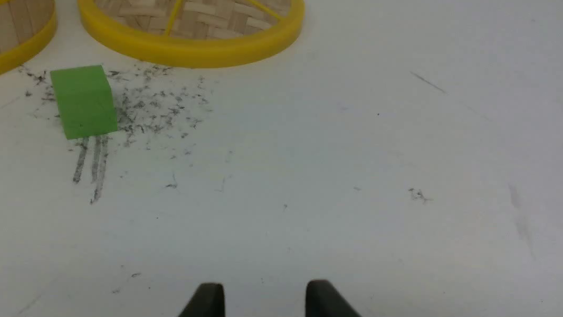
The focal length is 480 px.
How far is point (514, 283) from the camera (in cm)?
26.8
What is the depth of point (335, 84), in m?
0.41
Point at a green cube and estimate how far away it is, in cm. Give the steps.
Position in the image: (84, 95)
Endpoints: (78, 67), (91, 135)
Span in the image = sqrt((91 - 78)^2 + (135 - 67)^2) = 69 px
Actual span ≈ 4.6 cm
Depth = focal length * actual span / span in the image = 480 * 4.6 / 69 = 32.0 cm
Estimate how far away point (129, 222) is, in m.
0.28
